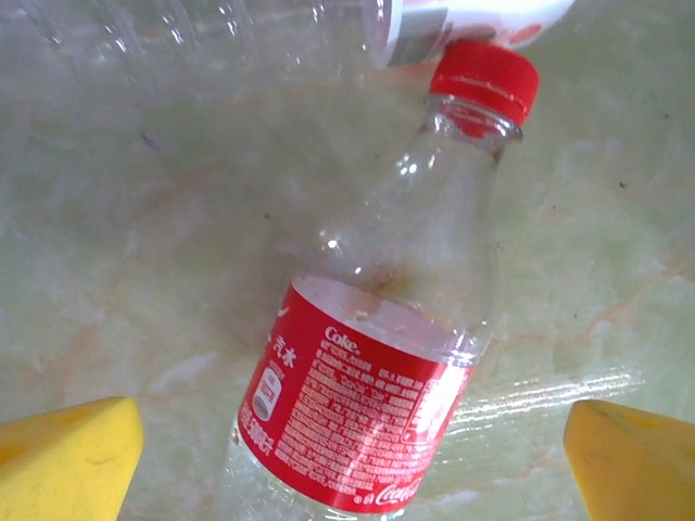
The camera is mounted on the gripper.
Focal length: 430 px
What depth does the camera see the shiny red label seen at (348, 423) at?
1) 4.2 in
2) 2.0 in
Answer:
1) 4.2 in
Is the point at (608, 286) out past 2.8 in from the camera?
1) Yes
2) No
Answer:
1) Yes
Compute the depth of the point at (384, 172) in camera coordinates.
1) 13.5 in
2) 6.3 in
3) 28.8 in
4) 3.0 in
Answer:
2) 6.3 in
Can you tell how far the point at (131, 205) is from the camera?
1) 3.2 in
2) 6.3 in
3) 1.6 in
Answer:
2) 6.3 in
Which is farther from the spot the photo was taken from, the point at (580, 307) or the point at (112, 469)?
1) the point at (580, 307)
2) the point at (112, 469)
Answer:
1) the point at (580, 307)
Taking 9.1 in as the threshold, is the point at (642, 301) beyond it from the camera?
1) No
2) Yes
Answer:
1) No
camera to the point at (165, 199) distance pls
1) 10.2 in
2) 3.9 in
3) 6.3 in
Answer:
3) 6.3 in
